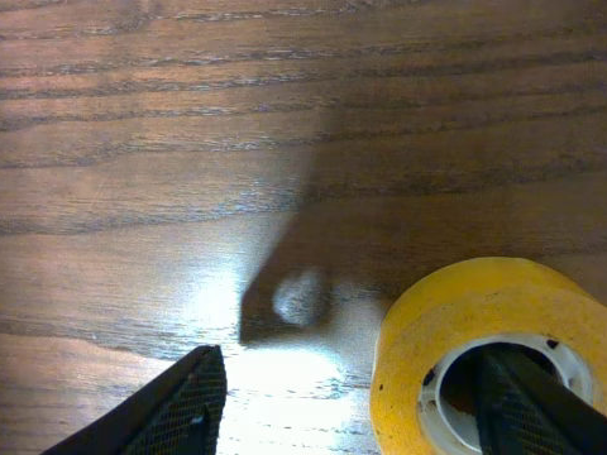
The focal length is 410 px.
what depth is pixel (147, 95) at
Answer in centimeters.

10.3 cm

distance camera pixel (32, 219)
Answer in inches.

4.6 in

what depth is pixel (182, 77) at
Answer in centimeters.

10.0 cm

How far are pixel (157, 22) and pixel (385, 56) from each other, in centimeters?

5.4 cm

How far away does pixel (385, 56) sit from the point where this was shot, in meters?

0.088 m

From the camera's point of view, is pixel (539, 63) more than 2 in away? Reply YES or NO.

YES

